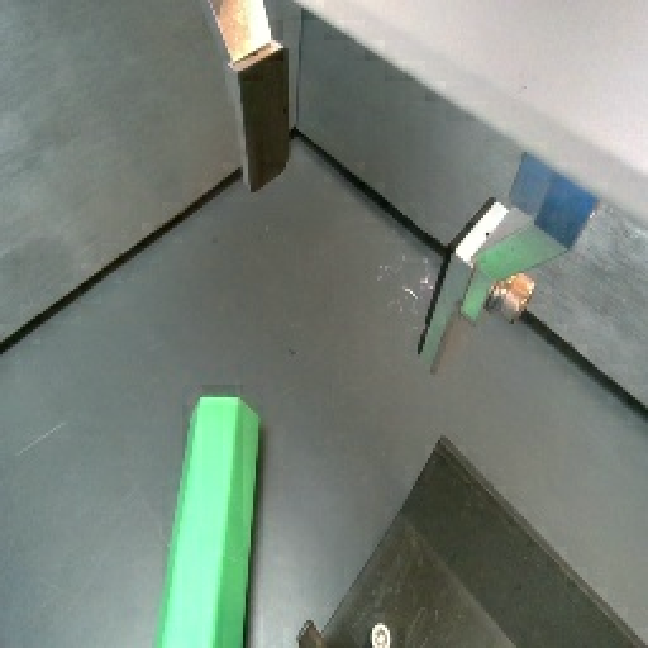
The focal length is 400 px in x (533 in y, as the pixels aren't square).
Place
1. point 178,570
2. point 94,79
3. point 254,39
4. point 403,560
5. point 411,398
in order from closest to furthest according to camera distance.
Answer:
point 254,39 → point 178,570 → point 403,560 → point 411,398 → point 94,79

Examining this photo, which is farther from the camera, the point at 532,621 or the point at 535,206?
the point at 532,621

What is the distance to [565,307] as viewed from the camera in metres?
0.271

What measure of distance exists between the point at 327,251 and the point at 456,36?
25.7cm

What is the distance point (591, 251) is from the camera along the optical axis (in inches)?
10.39

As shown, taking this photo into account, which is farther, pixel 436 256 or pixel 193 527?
pixel 436 256

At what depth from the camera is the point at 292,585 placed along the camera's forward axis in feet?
0.690

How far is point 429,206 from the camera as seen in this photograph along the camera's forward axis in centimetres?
32.0

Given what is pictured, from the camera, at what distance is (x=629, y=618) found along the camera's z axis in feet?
0.666

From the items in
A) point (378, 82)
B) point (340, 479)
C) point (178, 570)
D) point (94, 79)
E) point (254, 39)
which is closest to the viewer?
point (254, 39)

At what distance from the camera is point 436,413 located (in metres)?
0.257

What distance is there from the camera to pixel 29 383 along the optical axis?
10.51 inches

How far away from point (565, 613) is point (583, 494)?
0.240 ft

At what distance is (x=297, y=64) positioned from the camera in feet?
1.269

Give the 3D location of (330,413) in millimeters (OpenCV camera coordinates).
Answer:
(9, 42, 257)

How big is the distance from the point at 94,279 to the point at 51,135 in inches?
3.23

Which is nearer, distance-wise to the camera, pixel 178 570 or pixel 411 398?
pixel 178 570

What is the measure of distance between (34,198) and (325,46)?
0.863 ft

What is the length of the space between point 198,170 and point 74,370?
156 mm

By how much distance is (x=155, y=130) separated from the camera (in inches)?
12.60

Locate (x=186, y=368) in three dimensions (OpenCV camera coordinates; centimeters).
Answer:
(-9.0, 2.1, 27.2)

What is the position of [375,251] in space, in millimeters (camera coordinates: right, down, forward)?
(49, -46, 324)

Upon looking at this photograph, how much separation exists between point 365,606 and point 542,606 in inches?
3.27
